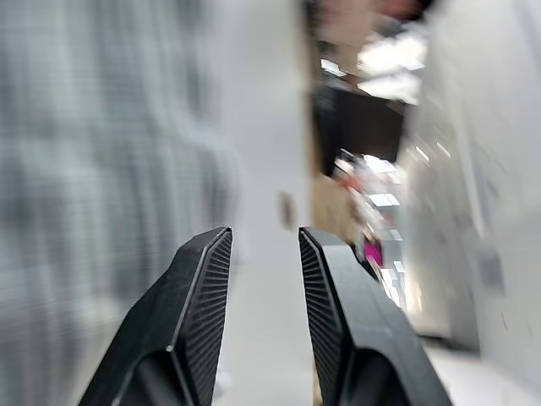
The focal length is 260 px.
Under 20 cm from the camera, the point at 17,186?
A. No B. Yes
B
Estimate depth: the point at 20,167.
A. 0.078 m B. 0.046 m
A
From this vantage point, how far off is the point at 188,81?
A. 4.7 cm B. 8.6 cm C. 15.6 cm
C
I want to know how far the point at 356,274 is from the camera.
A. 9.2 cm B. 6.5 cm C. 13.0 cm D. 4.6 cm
B
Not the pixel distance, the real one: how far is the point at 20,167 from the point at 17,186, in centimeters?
0.6 cm
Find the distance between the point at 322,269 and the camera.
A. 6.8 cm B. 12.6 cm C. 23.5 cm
A
